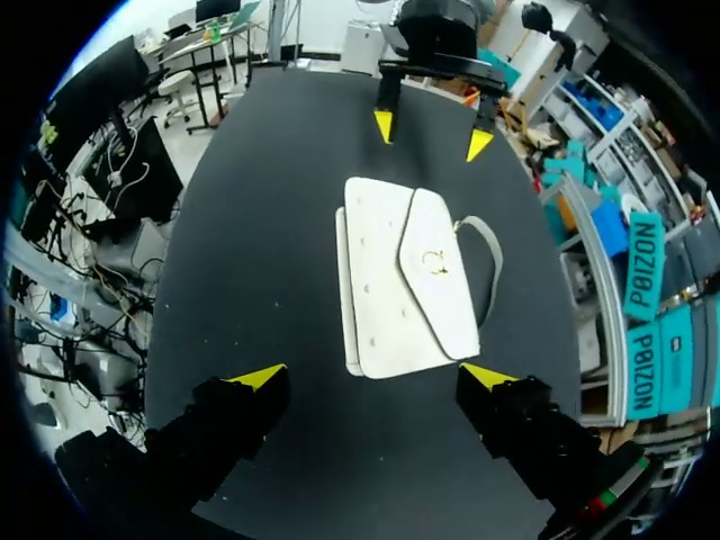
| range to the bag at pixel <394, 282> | 21.0 centimeters |
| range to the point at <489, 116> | 17.2 centimeters |
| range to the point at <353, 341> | 24.0 centimeters |
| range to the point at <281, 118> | 33.8 centimeters |
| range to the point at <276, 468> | 17.0 centimeters |
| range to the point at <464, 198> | 36.1 centimeters |
